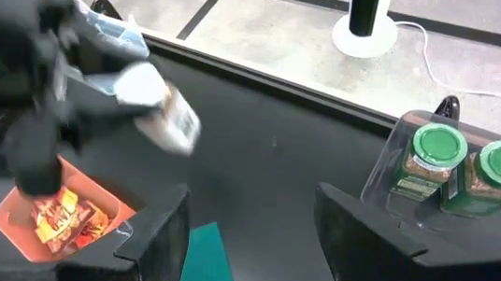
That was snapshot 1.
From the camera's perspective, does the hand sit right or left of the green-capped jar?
Left
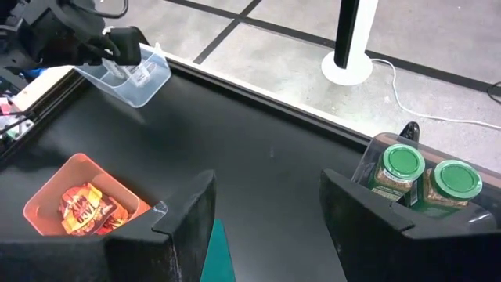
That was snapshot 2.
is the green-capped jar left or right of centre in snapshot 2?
Right
